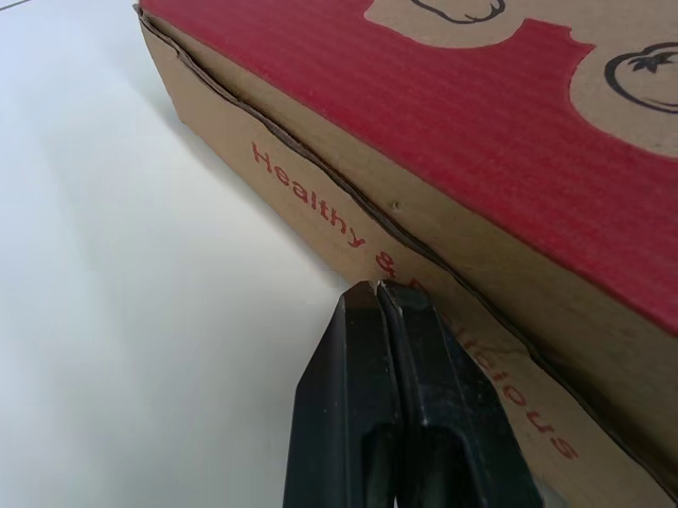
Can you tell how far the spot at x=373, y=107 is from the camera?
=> I'd estimate 7.7 cm.
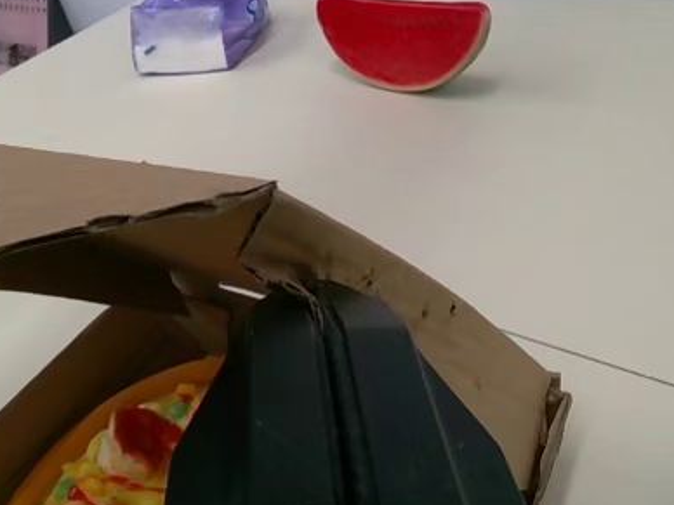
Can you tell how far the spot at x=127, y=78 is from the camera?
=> I'd estimate 61.2 cm.
